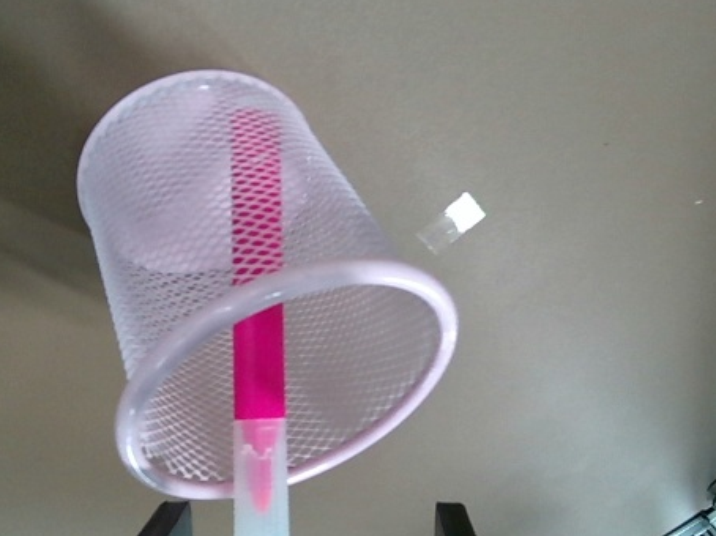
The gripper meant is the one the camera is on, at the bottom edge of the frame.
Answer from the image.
Lining up the fingers on the magenta-pink marker at column 257, row 202 means moving them 1.2 cm to the left and 8.7 cm up.
